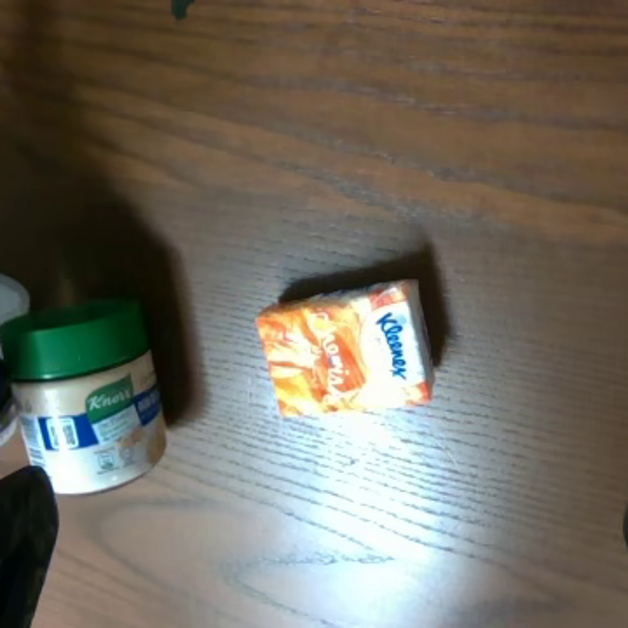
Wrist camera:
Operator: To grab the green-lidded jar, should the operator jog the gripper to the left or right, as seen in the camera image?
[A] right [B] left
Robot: B
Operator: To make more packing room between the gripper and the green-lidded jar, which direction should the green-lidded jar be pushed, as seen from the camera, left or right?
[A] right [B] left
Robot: B
